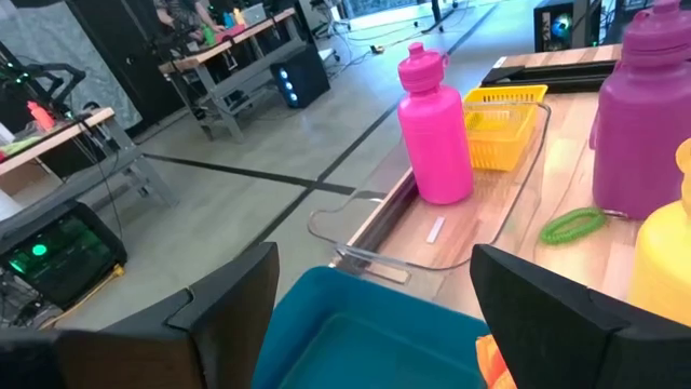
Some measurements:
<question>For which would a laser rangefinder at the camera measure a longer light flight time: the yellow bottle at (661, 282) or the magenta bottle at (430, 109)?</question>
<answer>The magenta bottle</answer>
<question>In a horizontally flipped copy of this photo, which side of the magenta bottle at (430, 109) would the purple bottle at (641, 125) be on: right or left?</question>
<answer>Left</answer>
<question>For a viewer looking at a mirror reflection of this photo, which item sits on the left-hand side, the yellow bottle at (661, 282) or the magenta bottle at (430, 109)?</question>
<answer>The yellow bottle</answer>
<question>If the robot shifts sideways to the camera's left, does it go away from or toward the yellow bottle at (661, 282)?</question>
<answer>Away from</answer>
